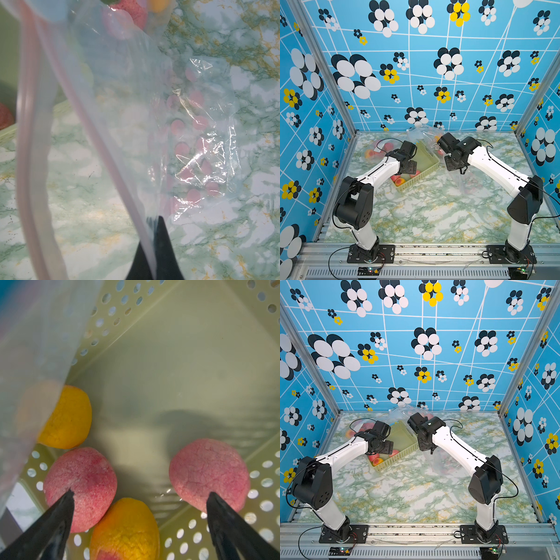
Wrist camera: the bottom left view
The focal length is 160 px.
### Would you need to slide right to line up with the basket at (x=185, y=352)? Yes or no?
yes

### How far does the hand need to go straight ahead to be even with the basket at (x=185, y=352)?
Roughly 0.124 meters ahead of the tips.

